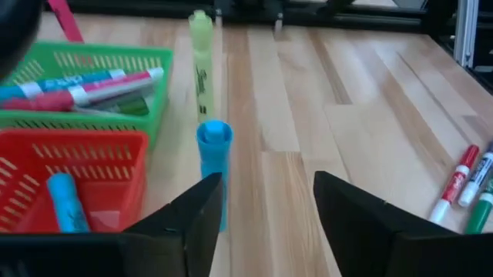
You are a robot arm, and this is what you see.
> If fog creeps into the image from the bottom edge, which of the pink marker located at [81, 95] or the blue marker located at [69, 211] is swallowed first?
The blue marker.
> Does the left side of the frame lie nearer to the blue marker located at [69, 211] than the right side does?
Yes.
